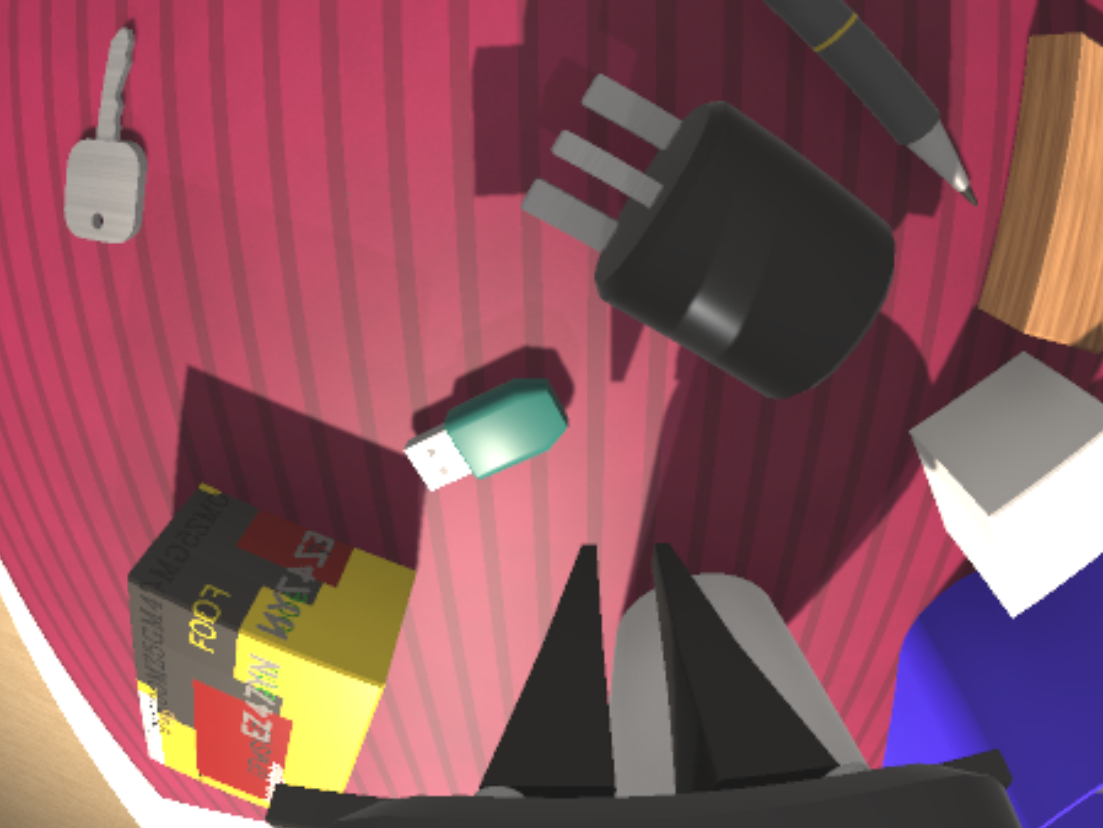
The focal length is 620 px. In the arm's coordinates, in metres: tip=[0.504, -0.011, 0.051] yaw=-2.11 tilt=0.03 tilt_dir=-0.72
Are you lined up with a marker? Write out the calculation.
Marker: at (875, 82)
Going straight down, the gripper lands at: (613, 472)
Error right in the picture ~ 0.047 m
Error up in the picture ~ 0.089 m
Picture right, in the arm's axes = (cos(yaw), sin(yaw)) = (cos(-2.11), sin(-2.11)) = (-0.513, -0.858)
Picture up, in the arm's axes = (-sin(yaw), cos(yaw)) = (0.858, -0.513)
Move = error right * picture right + error up * picture up = 0.047 * (-0.513, -0.858) + 0.089 * (0.858, -0.513) = (0.052, -0.086) m
Target = tip + move = (0.504, -0.011) + (0.052, -0.086) = (0.556, -0.097) m
Distance to move = sqrt(0.052**2 + (-0.086)**2) = 0.100 m
Lined up (within 0.02 m)? 0.100 >= 0.02, so no
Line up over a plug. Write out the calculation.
Plug: at (490, 433)
Going straight down, the gripper lands at: (613, 472)
Error right in the picture ~ -0.028 m
Error up in the picture ~ 0.015 m
Picture right, in the arm's axes = (cos(yaw), sin(yaw)) = (cos(-2.11), sin(-2.11)) = (-0.513, -0.858)
Picture up, in the arm's axes = (-sin(yaw), cos(yaw)) = (0.858, -0.513)
Move = error right * picture right + error up * picture up = -0.028 * (-0.513, -0.858) + 0.015 * (0.858, -0.513) = (0.027, 0.016) m
Target = tip + move = (0.504, -0.011) + (0.027, 0.016) = (0.531, 0.005) m
Distance to move = sqrt(0.027**2 + 0.016**2) = 0.031 m
Already lined up (within 0.02 m)? 0.031 >= 0.02, so no
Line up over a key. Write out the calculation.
Key: at (106, 163)
Going straight down, the gripper lands at: (613, 472)
Error right in the picture ~ -0.114 m
Error up in the picture ~ 0.082 m
Picture right, in the arm's axes = (cos(yaw), sin(yaw)) = (cos(-2.11), sin(-2.11)) = (-0.513, -0.858)
Picture up, in the arm's axes = (-sin(yaw), cos(yaw)) = (0.858, -0.513)
Move = error right * picture right + error up * picture up = -0.114 * (-0.513, -0.858) + 0.082 * (0.858, -0.513) = (0.129, 0.056) m
Target = tip + move = (0.504, -0.011) + (0.129, 0.056) = (0.633, 0.045) m
Distance to move = sqrt(0.129**2 + 0.056**2) = 0.141 m
Already lined up (within 0.02 m)? 0.141 >= 0.02, so no
